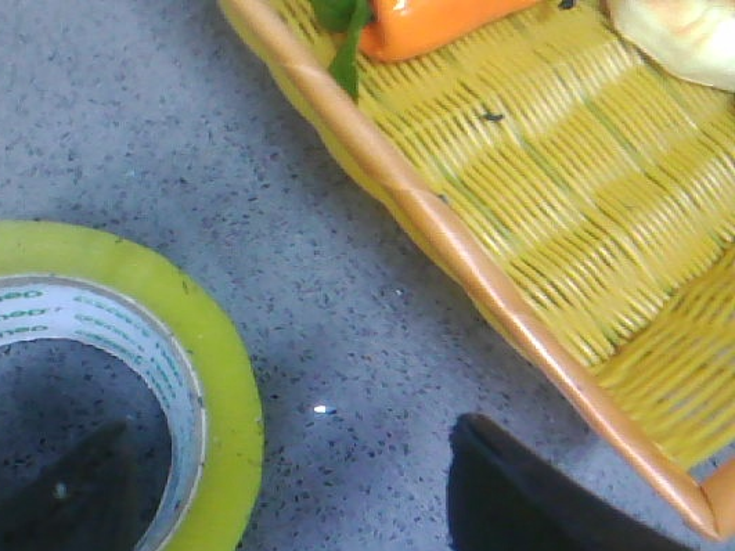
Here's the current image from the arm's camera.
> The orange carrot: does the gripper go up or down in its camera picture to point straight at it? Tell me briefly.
It has to go up to point at the orange carrot.
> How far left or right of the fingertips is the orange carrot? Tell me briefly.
It comes to 4.6 centimeters to the right.
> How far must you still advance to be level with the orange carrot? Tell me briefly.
18.2 centimeters along the approach axis.
